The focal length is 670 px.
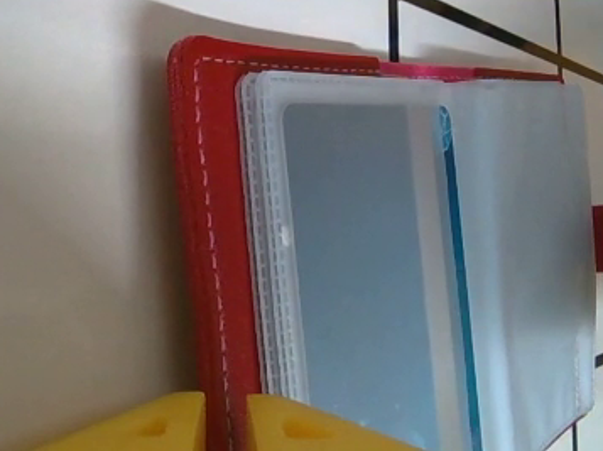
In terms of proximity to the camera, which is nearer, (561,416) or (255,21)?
(255,21)

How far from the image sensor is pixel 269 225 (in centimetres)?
9.9

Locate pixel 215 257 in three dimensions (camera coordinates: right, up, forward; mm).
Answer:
(-12, -4, 93)

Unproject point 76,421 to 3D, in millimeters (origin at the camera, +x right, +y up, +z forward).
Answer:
(-30, -26, 87)

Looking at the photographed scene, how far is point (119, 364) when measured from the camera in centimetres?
9.2

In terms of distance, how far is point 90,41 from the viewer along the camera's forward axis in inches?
3.48

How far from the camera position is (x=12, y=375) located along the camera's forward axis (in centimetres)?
8.0

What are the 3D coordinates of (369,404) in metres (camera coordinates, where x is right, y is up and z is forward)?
(0.011, -0.030, 0.118)

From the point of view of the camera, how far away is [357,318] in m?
0.115

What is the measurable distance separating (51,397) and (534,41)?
18.0 cm

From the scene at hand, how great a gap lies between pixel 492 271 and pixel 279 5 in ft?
0.249

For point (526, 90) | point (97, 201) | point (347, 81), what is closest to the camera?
point (97, 201)

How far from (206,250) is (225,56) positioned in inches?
1.12

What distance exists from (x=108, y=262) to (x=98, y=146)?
1.6cm

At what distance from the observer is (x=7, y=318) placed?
8.0 cm

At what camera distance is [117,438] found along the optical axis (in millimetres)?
76

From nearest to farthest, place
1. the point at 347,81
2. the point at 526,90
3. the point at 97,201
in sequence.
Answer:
the point at 97,201 → the point at 347,81 → the point at 526,90

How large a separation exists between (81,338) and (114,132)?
29 millimetres

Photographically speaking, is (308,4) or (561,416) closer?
(308,4)

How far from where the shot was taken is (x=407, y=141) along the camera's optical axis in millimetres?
127

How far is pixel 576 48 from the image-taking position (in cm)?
23.9

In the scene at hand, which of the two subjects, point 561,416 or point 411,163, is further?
point 561,416

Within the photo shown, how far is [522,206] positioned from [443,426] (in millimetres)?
59
